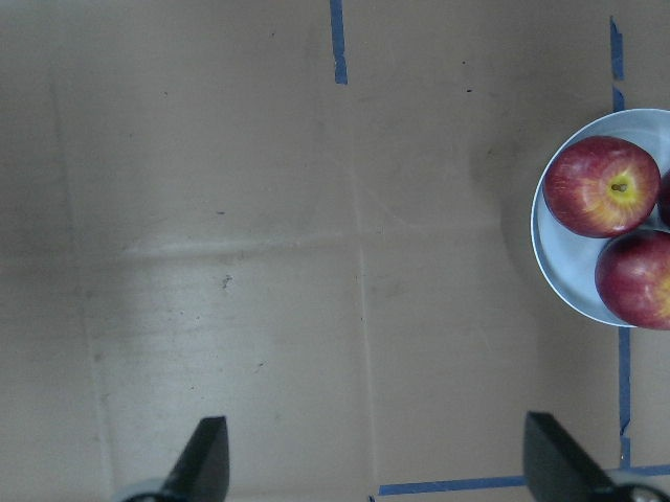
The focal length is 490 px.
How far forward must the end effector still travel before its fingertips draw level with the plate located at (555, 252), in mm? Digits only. 261
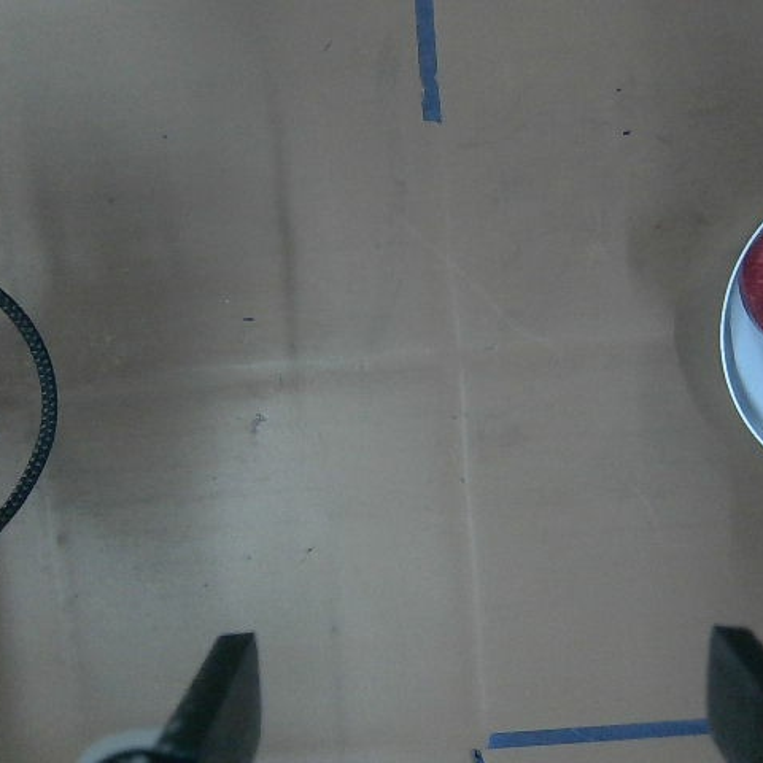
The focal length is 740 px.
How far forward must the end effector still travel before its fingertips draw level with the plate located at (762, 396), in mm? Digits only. 261
